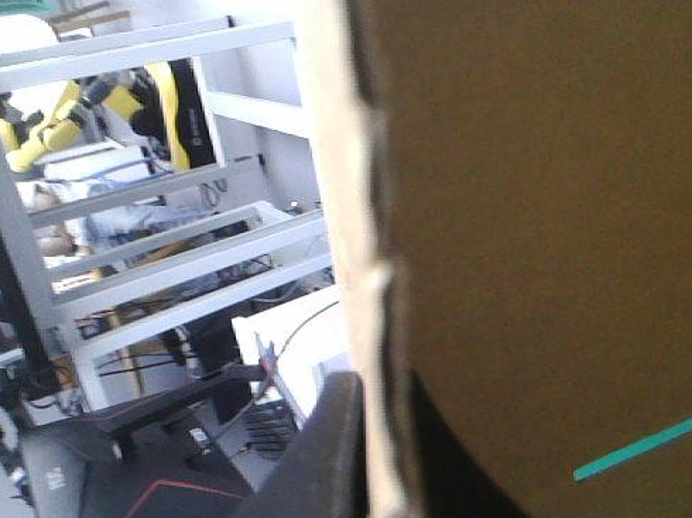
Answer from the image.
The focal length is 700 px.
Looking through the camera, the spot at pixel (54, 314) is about 176.3cm away.
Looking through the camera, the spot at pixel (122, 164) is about 344.8cm away.
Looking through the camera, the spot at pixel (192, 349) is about 225.4cm away.
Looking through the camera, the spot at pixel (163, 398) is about 151.4cm away.
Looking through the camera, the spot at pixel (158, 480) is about 132.9cm away.
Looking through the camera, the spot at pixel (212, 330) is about 229.9cm away.
